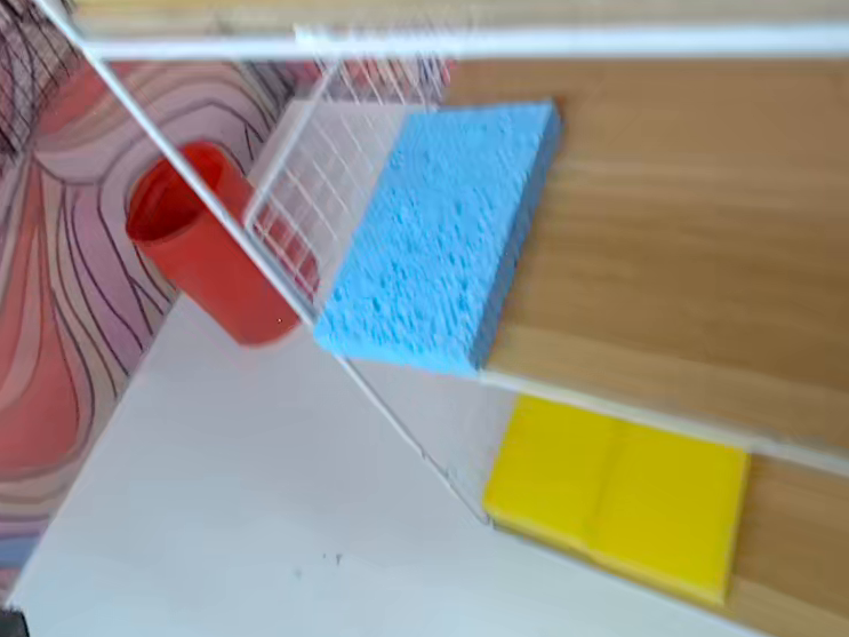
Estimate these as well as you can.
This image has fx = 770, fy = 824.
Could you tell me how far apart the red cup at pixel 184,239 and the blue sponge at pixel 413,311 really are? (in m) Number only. 0.332
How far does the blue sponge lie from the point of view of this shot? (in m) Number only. 0.307
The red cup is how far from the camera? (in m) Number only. 0.601
